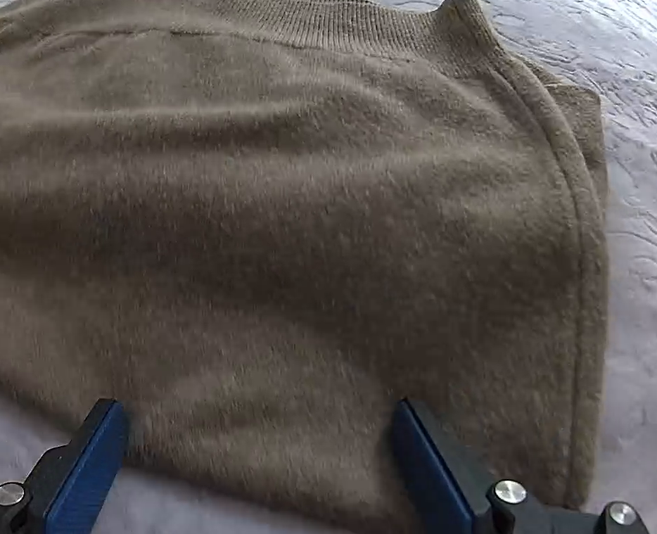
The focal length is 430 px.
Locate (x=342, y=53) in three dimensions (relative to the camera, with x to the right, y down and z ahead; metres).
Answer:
(0.010, -0.102, 0.190)

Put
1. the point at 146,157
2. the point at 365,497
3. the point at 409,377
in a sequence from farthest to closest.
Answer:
the point at 146,157
the point at 409,377
the point at 365,497

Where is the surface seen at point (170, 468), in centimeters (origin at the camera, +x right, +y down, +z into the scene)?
(-4.0, 5.3, 9.9)

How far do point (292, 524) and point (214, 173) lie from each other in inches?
4.23

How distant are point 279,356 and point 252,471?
0.032m

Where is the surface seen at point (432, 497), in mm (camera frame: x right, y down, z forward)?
(23, 46, 77)

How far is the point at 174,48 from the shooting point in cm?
18.3

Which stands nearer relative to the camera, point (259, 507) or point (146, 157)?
point (259, 507)

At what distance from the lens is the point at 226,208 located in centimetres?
12.8

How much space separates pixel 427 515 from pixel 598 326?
3.18 inches

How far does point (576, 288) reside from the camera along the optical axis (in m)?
0.123

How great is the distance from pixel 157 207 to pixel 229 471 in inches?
3.24

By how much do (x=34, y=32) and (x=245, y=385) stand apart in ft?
0.854

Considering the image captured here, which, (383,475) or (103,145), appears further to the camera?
(103,145)

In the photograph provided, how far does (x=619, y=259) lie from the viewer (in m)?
0.139

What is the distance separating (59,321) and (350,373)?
8.9 centimetres

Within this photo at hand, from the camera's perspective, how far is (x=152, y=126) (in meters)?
0.146

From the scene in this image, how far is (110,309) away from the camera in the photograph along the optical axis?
0.386ft

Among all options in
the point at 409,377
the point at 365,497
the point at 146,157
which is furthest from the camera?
the point at 146,157

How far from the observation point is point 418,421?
9.3 centimetres

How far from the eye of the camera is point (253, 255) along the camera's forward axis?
0.124m

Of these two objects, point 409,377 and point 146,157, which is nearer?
point 409,377

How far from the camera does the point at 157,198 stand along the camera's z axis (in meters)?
0.129
